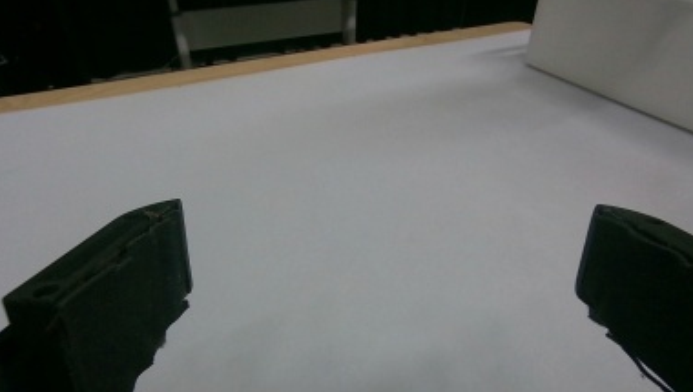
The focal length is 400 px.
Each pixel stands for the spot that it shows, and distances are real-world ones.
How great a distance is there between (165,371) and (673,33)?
1.424 feet

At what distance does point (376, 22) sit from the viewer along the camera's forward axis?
7.044 feet

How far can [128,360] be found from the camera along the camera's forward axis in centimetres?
6.8

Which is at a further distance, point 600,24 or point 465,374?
point 600,24

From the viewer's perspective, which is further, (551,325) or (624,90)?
(624,90)

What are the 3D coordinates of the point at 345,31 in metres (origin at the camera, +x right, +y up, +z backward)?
(-0.005, 0.763, -1.851)

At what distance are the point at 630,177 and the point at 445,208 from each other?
0.485 ft

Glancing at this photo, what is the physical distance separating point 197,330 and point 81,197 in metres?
0.135

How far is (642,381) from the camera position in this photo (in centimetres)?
16.4

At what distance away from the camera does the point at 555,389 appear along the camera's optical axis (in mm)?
160

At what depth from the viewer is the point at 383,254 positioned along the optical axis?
218 mm

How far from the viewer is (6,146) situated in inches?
11.36

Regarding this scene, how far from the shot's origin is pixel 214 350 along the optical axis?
169mm

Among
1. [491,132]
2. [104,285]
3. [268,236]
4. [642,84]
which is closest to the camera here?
[104,285]

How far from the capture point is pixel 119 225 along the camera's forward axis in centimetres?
7.5

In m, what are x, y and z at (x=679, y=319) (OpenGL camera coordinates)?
(0.057, -0.021, -0.067)

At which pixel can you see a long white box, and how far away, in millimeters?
(633, 57), 358 millimeters

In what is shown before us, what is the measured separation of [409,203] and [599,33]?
0.284 m
